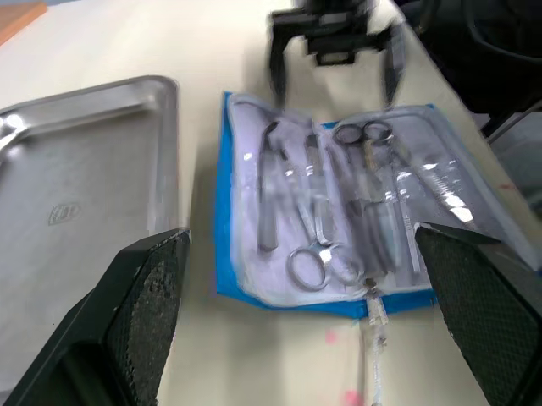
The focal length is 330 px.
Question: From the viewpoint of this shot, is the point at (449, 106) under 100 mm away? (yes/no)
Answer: no

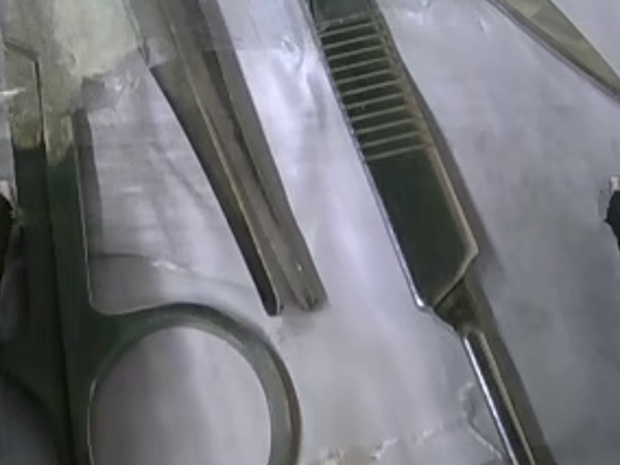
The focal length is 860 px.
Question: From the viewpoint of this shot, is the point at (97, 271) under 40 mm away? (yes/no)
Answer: no

